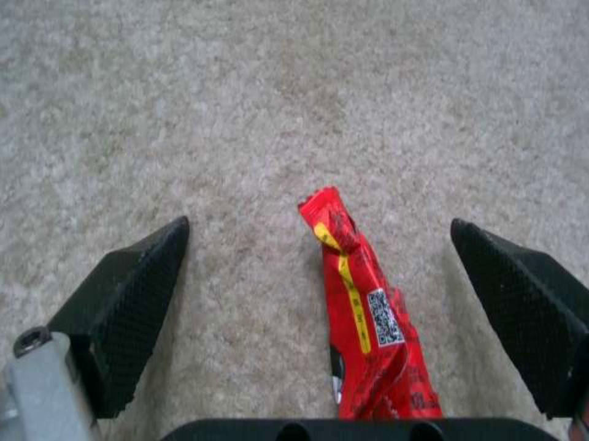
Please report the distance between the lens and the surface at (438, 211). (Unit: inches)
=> 6.0 in
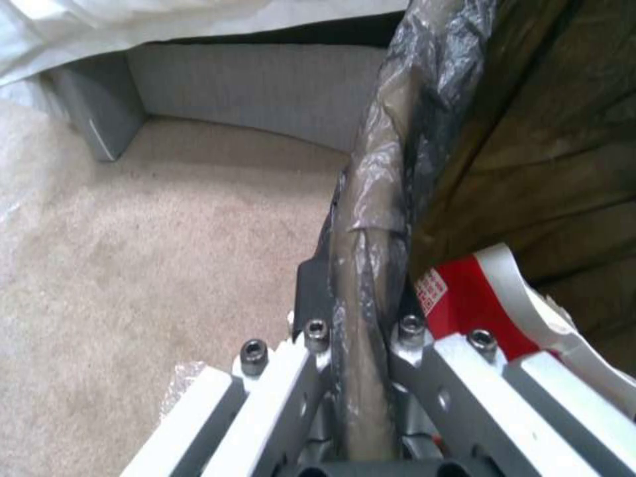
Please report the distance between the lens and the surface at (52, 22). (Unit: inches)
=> 20.3 in
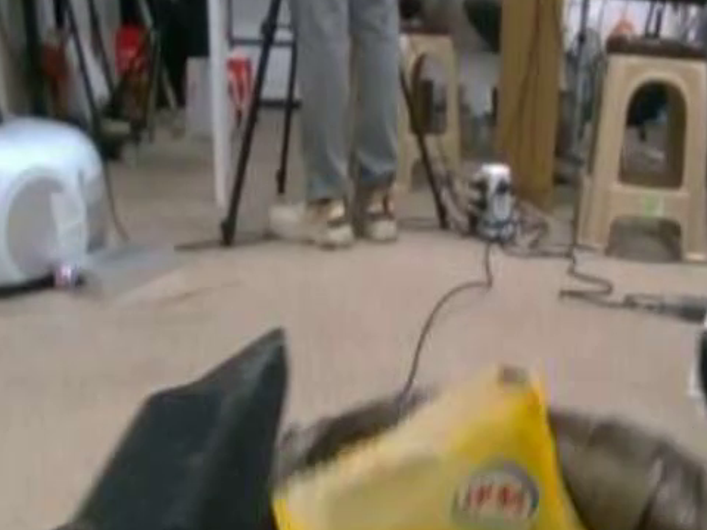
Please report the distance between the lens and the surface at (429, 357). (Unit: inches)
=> 54.1 in
